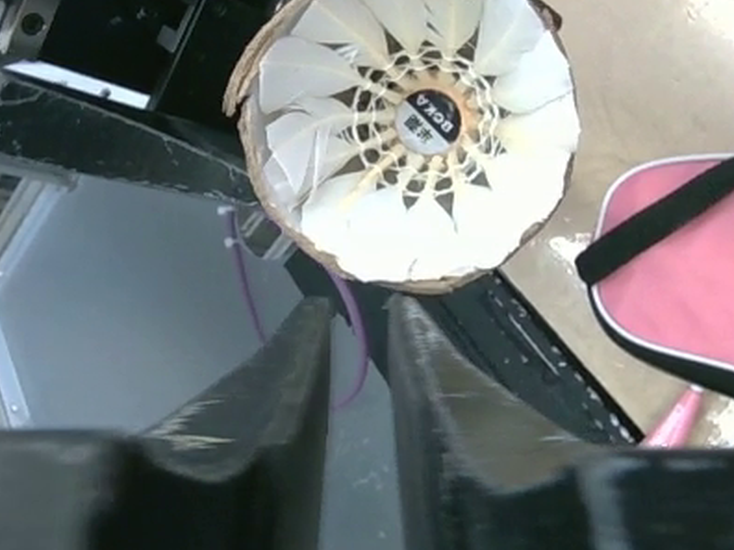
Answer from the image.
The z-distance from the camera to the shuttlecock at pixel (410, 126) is 16.3 centimeters.
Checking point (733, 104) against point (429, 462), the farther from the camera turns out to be point (733, 104).
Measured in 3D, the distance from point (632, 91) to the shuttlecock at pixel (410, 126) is 31.5 centimeters.
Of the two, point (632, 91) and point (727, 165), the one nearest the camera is point (727, 165).
